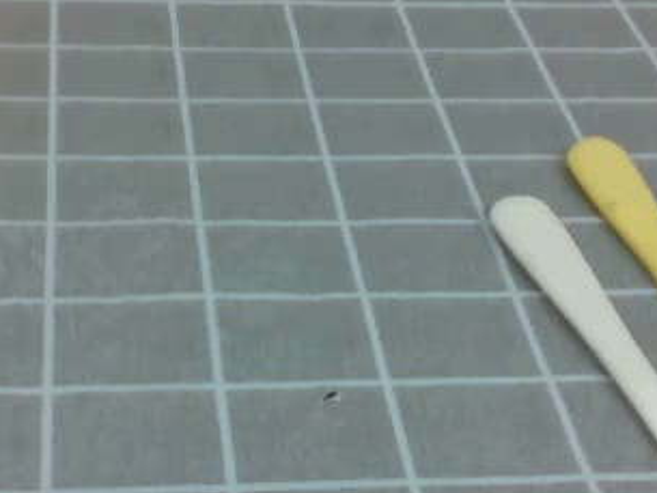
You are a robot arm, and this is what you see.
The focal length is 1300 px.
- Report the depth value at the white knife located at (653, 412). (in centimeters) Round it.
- 37 centimeters.
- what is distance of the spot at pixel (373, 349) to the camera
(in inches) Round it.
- Roughly 15 inches from the viewpoint.
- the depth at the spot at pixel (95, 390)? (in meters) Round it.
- Close to 0.35 meters.
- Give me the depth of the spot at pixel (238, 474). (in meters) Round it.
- Roughly 0.33 meters.
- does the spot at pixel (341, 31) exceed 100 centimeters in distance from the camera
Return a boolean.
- false
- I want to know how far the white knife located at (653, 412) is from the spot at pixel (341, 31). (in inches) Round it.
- My estimate is 9 inches.
